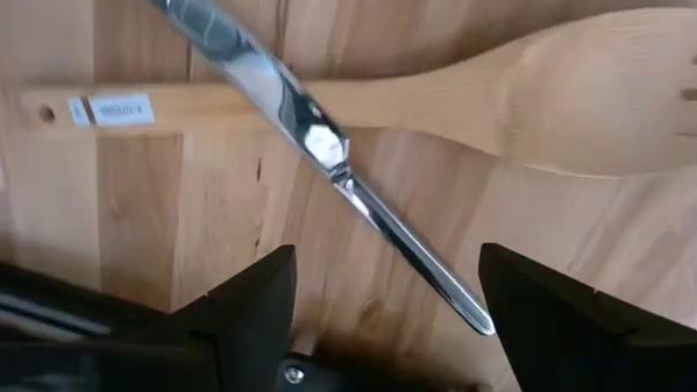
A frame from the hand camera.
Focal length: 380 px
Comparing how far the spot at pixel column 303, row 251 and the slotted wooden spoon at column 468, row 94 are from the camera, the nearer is the slotted wooden spoon at column 468, row 94.
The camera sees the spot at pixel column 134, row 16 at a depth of sixteen centimetres.
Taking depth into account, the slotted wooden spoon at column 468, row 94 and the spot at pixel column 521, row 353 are ten centimetres apart.
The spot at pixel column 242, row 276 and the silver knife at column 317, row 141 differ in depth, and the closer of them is the spot at pixel column 242, row 276.
